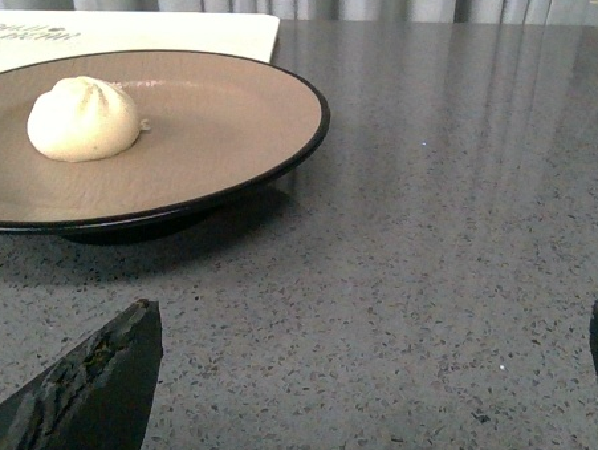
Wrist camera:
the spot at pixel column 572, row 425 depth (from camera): 6.9in
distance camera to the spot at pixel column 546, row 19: 27.0in
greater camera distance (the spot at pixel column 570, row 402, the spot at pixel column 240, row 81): the spot at pixel column 240, row 81
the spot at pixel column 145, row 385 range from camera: 3.9in
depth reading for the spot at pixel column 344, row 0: 27.3in
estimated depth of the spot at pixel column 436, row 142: 14.4in
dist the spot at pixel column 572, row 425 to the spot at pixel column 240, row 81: 10.5in
